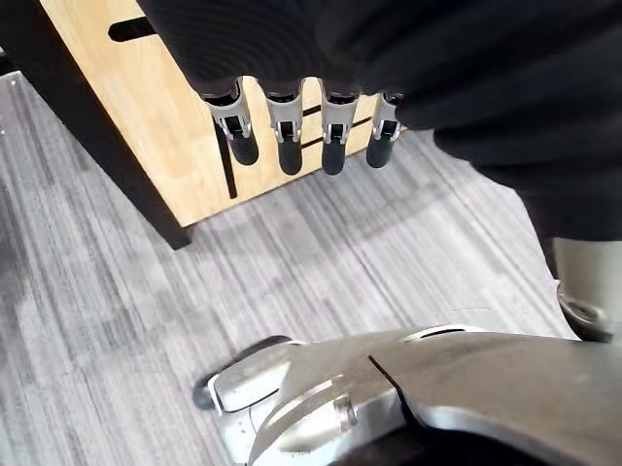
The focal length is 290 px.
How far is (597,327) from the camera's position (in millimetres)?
97

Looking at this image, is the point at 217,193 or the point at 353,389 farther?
the point at 217,193

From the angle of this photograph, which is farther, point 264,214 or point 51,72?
point 264,214

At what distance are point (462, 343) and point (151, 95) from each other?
0.39 m

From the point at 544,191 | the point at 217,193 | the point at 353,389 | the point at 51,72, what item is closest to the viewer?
the point at 544,191

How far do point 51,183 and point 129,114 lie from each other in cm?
48.0

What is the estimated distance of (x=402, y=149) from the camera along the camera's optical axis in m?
0.85

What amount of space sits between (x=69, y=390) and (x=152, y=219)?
0.33 meters

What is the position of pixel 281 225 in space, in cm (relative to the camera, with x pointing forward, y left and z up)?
(69.4, 9.0, 4.0)

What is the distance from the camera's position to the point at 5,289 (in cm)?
55.4

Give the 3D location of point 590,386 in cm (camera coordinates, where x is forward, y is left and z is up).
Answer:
(7.9, -7.4, -3.9)

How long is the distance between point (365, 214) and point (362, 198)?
46 millimetres

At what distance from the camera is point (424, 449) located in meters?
0.09

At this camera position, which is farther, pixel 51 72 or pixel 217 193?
pixel 217 193

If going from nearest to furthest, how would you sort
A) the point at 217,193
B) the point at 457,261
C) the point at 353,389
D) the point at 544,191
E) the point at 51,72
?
the point at 544,191, the point at 353,389, the point at 51,72, the point at 217,193, the point at 457,261

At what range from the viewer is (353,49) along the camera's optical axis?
0.06 m

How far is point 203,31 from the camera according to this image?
0.218 feet

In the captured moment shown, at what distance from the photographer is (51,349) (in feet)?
1.72

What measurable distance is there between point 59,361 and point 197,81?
0.66m

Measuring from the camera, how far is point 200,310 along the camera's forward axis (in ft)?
1.93

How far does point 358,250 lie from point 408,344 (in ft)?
1.87

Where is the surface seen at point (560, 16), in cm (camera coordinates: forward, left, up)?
(4.0, -3.4, 3.2)

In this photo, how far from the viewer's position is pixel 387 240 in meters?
0.73
